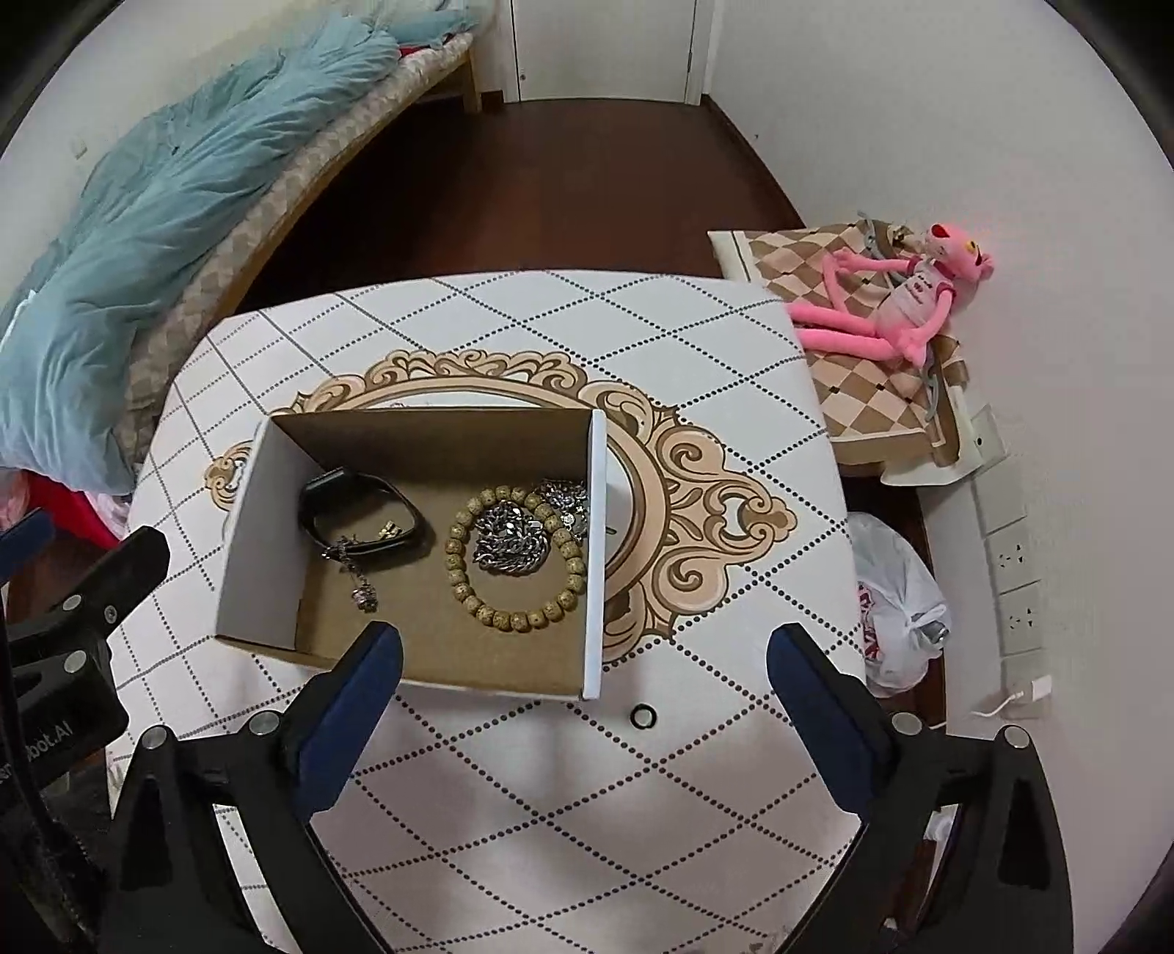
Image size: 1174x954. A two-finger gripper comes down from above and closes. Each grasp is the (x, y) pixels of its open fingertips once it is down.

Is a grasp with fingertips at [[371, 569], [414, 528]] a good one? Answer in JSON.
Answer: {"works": false, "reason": "too_narrow"}

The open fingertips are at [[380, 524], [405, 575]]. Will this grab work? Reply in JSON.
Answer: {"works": true}

